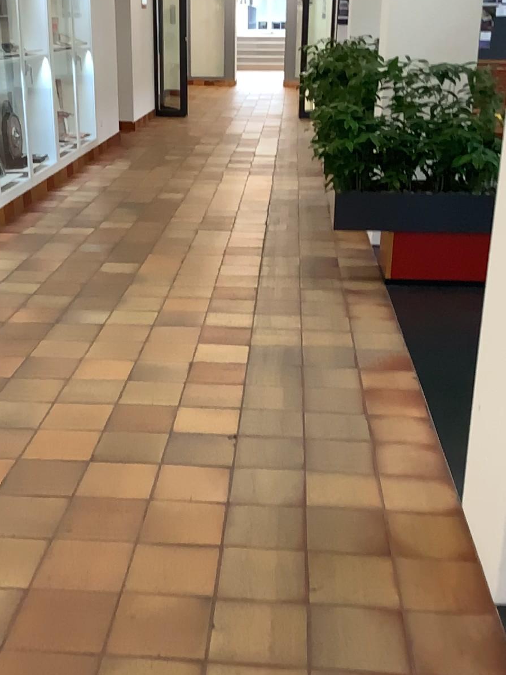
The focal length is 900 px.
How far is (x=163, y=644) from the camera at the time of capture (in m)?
2.26

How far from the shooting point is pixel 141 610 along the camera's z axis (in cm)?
239

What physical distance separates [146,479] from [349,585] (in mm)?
861

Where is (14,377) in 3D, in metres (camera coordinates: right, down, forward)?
(-1.04, 0.18, 3.92)

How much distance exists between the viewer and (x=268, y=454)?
129 inches

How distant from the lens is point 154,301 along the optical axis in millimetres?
4957

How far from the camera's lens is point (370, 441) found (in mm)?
3424

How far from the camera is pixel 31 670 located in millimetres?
2147

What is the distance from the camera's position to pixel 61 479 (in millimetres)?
3052

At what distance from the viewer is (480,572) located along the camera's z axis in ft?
8.28

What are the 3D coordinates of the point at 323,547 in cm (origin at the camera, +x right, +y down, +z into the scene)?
(21, 63, 271)

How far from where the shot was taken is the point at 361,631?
233cm

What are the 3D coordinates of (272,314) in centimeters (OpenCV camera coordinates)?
(11, -12, 479)
